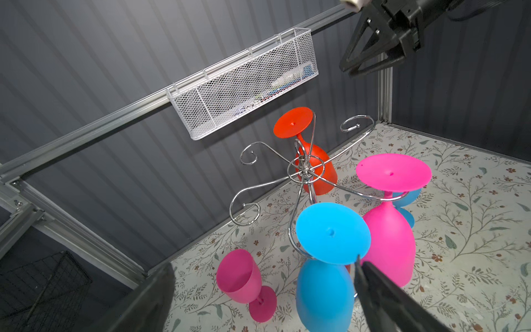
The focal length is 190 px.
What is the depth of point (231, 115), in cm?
47.2
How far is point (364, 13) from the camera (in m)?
0.26
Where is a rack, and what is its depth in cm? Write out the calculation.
Position in the image: (271, 70)
Edges: (179, 115), (313, 49)
Span in pixels = √((313 - 179)² + (115 - 49)²) = 149 px
Actual span ≈ 38.3 cm
Distance = focal length × actual span / span in pixels = 190 × 38.3 / 149 = 48.8 cm
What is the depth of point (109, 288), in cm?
57.0
